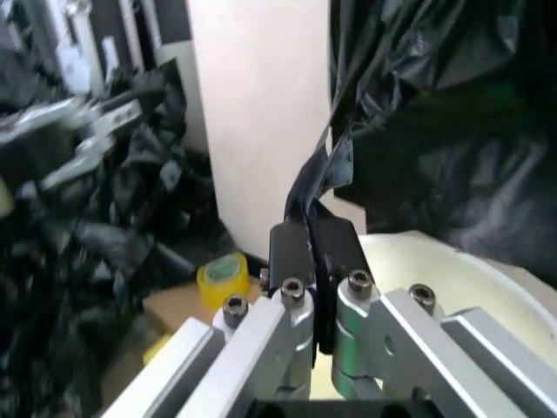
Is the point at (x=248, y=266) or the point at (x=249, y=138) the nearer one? That's the point at (x=249, y=138).
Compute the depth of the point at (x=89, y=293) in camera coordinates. 65.9 centimeters.
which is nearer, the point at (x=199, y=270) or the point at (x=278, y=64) The point at (x=278, y=64).
